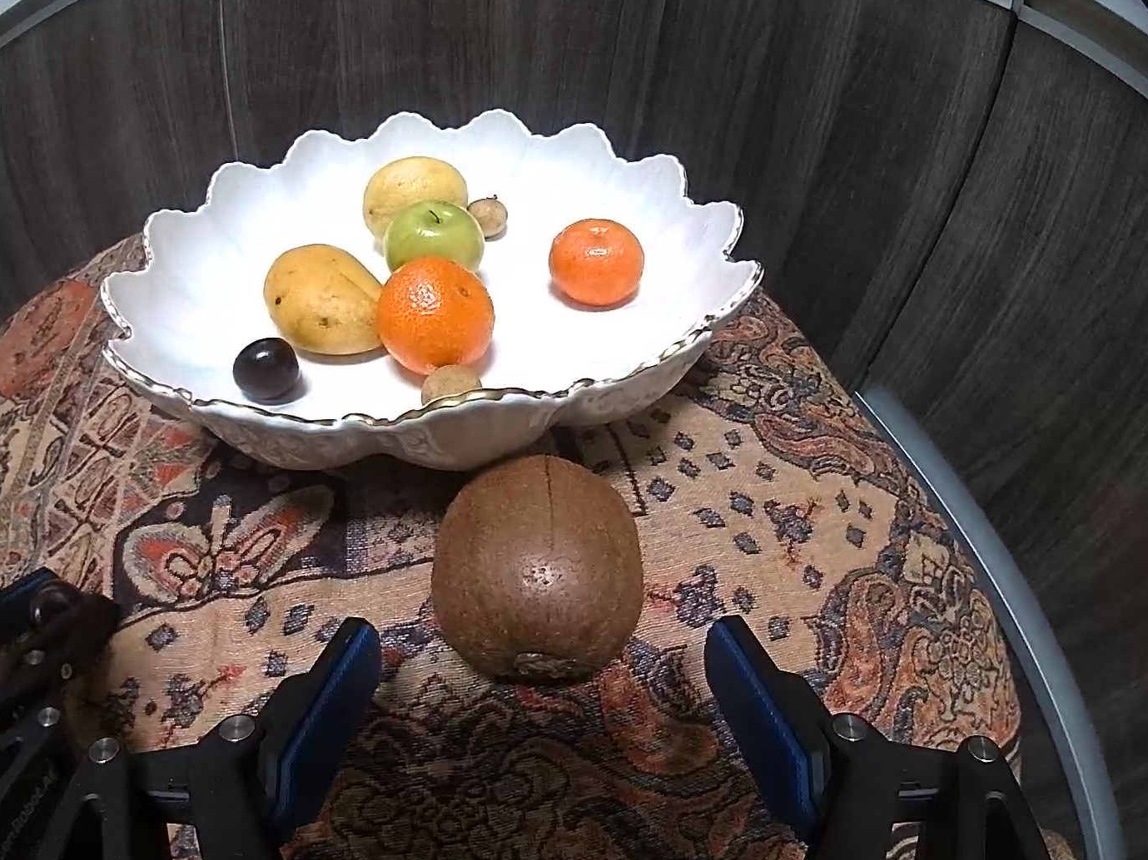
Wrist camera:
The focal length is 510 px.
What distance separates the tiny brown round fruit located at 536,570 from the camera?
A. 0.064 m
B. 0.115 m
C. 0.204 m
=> B
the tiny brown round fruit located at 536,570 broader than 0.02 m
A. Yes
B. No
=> A
